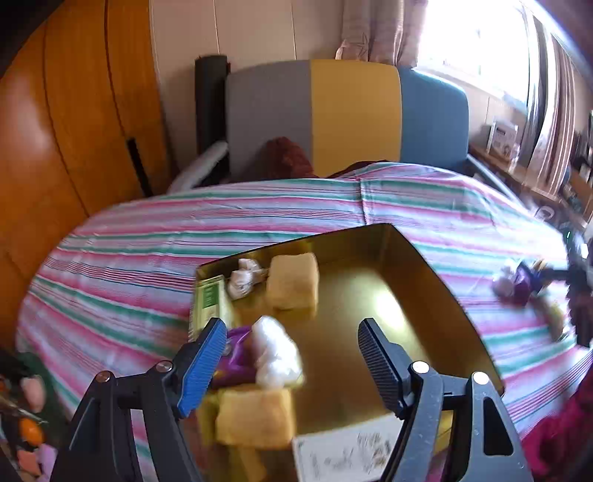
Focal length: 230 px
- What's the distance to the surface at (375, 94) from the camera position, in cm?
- Somewhere near 70.3 cm.
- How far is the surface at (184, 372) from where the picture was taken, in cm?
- About 7.0 cm from the camera.
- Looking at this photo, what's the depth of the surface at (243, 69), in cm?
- It's roughly 74.3 cm from the lens.
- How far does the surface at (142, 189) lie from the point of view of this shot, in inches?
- It's 38.4 in away.
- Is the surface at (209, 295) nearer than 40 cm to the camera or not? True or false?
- true
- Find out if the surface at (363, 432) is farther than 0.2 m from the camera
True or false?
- false
